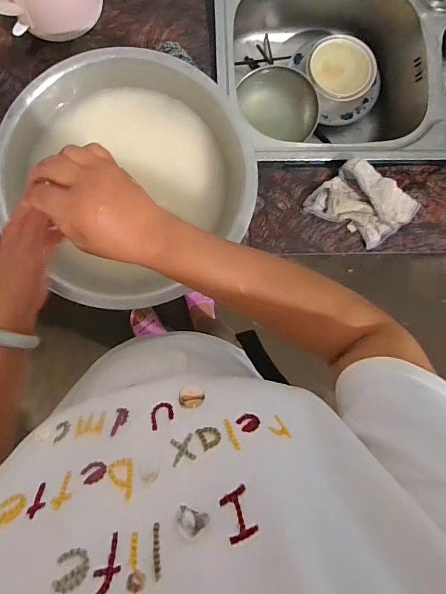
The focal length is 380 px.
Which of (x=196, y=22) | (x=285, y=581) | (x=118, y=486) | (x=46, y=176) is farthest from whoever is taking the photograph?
(x=196, y=22)

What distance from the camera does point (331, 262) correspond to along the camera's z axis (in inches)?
60.47

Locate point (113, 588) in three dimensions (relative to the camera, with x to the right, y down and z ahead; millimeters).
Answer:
(-59, 141, 226)

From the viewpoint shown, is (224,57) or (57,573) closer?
(57,573)

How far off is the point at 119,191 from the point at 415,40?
2.348ft

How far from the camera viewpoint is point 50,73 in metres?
0.45

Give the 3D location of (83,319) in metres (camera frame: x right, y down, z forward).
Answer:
(-0.494, 0.059, 1.319)

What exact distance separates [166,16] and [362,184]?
441 millimetres

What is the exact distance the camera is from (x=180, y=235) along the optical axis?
34.4cm

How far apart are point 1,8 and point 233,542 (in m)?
0.64

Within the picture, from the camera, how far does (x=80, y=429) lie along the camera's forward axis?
0.969ft

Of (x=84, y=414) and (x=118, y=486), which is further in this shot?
(x=84, y=414)

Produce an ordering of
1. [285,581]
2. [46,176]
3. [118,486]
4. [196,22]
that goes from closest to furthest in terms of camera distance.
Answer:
1. [285,581]
2. [118,486]
3. [46,176]
4. [196,22]

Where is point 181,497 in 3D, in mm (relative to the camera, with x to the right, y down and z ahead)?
(-28, 113, 259)

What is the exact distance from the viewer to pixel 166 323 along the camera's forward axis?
1.31 metres

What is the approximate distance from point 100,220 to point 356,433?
242mm

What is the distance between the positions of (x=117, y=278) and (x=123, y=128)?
0.789 feet

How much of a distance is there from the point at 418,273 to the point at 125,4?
1446mm

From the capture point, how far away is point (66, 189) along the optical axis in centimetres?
29.5

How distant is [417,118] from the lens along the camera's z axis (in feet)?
2.34

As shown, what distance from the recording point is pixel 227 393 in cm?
32.5

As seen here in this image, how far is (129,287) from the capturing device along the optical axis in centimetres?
60.5
